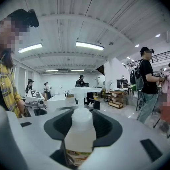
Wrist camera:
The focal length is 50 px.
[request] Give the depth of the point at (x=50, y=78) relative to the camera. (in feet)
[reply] 15.1 feet.
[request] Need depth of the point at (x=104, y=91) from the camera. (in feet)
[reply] 13.1 feet.
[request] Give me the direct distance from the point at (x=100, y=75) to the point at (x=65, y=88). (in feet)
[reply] 13.3 feet.
